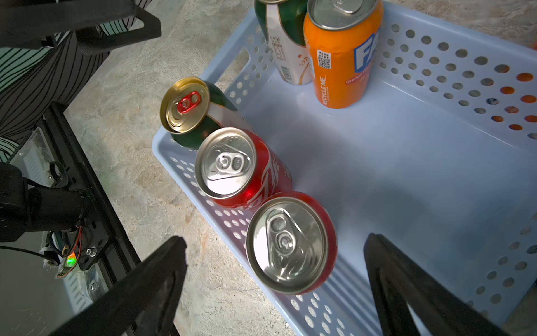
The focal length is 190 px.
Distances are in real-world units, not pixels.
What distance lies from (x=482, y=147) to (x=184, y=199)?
37.1 cm

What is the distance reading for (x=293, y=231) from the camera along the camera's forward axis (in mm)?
126

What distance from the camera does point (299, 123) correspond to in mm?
265

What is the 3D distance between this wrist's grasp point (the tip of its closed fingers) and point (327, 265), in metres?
0.044

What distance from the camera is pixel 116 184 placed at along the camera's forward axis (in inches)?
13.65

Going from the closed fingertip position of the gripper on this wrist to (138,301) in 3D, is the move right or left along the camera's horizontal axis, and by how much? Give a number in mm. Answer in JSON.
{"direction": "left", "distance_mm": 47}

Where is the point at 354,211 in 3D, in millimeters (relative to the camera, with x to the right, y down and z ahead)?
(94, 48, 215)

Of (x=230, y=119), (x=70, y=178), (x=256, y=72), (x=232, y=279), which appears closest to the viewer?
(x=230, y=119)

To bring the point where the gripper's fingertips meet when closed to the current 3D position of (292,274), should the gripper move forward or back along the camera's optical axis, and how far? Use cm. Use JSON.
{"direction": "forward", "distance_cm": 2.3}

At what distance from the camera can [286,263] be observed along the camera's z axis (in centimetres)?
12.1

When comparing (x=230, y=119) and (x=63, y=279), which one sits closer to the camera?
(x=230, y=119)

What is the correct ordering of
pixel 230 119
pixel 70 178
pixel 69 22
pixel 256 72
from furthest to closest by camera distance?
1. pixel 70 178
2. pixel 256 72
3. pixel 230 119
4. pixel 69 22

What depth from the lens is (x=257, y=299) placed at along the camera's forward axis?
0.738 feet

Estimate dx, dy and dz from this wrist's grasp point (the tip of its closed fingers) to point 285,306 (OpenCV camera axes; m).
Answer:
(0.010, 0.051, 0.051)

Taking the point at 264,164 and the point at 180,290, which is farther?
the point at 264,164

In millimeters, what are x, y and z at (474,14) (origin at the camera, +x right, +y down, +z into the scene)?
(260, -182, 241)

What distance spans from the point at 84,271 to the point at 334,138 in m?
0.443

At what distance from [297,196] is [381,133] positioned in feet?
0.518

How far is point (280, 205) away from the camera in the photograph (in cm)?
13.4

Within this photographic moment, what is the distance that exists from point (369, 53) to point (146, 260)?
218 mm

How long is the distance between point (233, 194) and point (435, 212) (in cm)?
20.3

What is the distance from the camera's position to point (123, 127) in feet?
1.262

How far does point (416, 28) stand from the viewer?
0.174 m

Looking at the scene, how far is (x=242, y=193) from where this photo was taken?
0.476 feet

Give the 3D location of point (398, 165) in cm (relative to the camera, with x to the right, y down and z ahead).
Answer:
(14.3, 0.0, 21.4)

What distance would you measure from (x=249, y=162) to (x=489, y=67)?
0.215 m

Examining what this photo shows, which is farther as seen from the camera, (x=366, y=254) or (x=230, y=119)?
(x=230, y=119)
